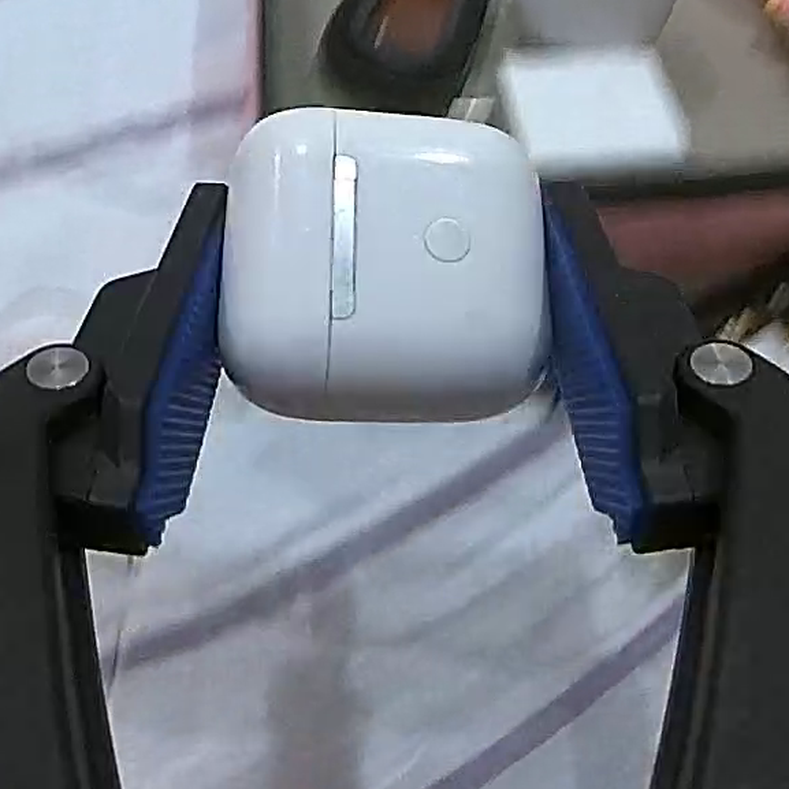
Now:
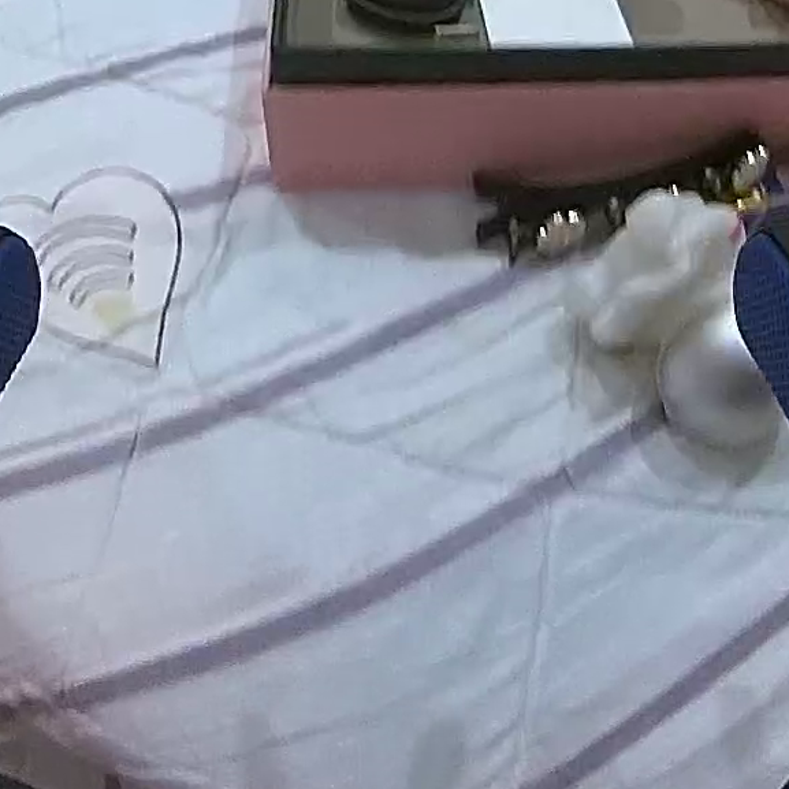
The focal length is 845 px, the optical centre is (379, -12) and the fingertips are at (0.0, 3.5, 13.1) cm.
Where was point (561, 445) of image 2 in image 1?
[619, 623]
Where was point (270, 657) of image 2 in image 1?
out of view
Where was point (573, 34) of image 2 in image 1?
[620, 128]
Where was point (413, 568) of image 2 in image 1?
[472, 775]
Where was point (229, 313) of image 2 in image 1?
[215, 494]
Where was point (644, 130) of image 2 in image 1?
[705, 245]
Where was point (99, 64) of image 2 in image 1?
[25, 145]
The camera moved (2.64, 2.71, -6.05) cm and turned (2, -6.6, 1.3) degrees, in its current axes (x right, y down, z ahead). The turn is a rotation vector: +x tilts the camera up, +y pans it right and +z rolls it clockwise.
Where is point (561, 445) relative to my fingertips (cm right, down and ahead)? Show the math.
Same point in image 1: (619, 623)
Lens distortion: too large to triangulate
Estimated depth ≈ 19.2 cm
Right of the camera ≈ 4.7 cm
Down from the camera ≈ 11.8 cm
From the fingertips = (right, down, depth) - fingertips = (4.7, 11.8, 19.2) - (0.0, 3.5, 13.1) = (4.7, 8.3, 6.1) cm
If I closed now, would that point be between the fingertips? no
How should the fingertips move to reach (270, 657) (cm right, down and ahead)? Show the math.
Same point in image 1: out of view, so can't triangulate
Estimated depth ≈ 14.7 cm
Right of the camera ≈ -2.5 cm
Down from the camera ≈ 15.3 cm
From the fingertips = (right, down, depth) - fingertips = (-2.5, 15.3, 14.7) - (0.0, 3.5, 13.1) = (-2.5, 11.8, 1.6) cm
If I closed now, would that point be between the fingertips? no
